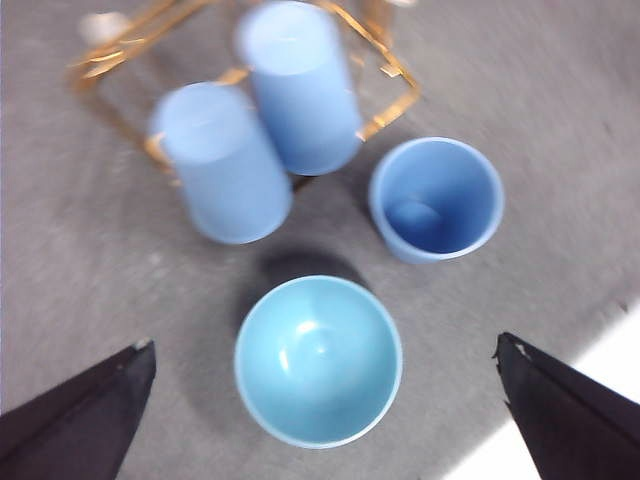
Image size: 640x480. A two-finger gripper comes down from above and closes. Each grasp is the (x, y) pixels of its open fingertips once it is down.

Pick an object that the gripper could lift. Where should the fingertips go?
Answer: [[155, 158], [281, 141]]

